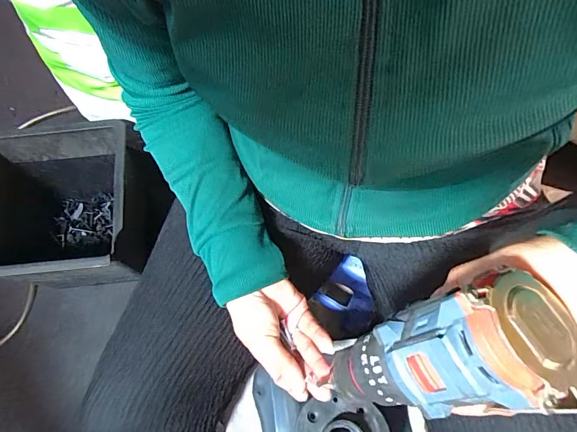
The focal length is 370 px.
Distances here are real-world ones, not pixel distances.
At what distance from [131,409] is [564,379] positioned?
33.8 centimetres

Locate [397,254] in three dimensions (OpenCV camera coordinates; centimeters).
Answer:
(12.0, 4.2, 42.8)

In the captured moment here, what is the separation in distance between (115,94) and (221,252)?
0.413 metres

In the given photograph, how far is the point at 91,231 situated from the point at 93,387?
48.7 centimetres

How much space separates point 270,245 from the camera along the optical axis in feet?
1.230

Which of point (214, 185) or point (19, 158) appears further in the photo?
point (19, 158)

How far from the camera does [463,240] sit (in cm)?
40.1

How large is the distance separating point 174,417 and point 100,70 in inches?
19.85

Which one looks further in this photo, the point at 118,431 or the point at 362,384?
the point at 118,431

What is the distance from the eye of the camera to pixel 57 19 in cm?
49.3

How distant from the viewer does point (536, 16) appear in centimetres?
17.2

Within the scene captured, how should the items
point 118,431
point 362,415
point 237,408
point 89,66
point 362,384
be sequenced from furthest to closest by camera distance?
point 89,66 → point 237,408 → point 362,415 → point 118,431 → point 362,384

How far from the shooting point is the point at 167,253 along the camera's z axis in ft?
1.322

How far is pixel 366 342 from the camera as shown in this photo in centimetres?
24.9

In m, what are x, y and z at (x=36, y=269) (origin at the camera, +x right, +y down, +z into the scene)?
(-0.377, 0.081, 0.525)

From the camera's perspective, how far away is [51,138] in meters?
0.634

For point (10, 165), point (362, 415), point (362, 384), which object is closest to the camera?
point (362, 384)

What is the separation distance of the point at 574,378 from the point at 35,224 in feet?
2.784

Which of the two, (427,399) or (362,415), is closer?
(427,399)

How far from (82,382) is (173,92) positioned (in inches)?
24.72

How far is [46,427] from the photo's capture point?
2.209 ft

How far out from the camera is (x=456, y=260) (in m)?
0.415

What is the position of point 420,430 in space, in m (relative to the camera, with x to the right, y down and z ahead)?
(0.153, 0.251, 0.453)
